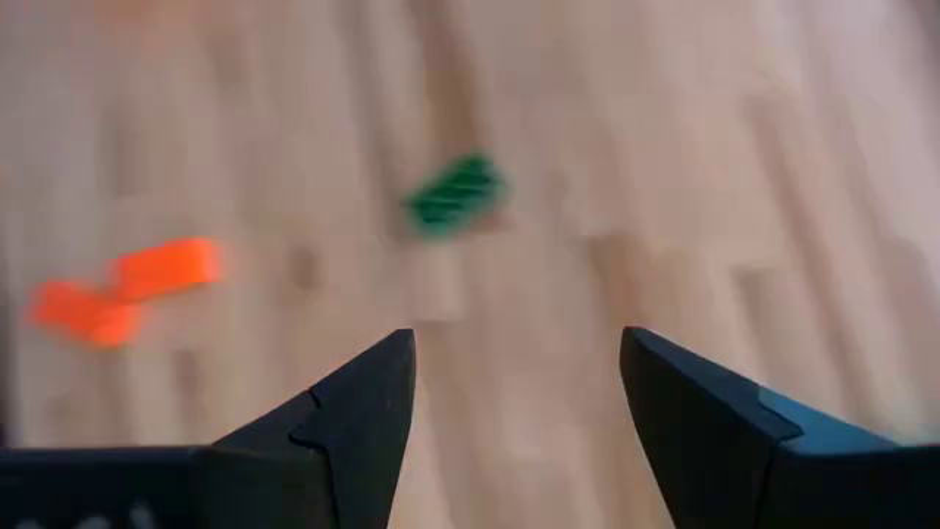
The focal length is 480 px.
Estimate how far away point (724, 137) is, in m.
0.322
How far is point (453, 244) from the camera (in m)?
0.336
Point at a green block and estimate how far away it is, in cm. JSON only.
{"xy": [456, 199], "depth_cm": 32.0}
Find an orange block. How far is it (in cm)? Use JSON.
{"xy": [178, 265], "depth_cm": 33.5}
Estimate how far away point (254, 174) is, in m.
0.356
